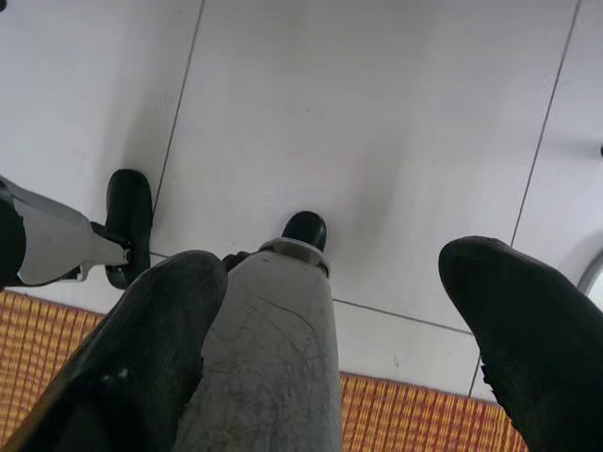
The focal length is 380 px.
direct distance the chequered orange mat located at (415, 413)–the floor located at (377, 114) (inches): 18.1
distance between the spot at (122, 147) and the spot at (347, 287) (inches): 16.0
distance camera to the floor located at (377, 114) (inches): 22.5
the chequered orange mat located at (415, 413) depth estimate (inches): 22.7
